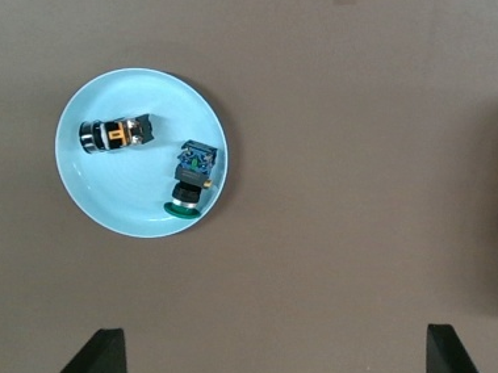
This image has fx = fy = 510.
Estimate how far from the lens the blue plate near 121,187 is. Measure in cm. Digits only.
Answer:
56.9
the blue plate near 121,187, width
Measure in cm. Digits only.
Answer:
18.6
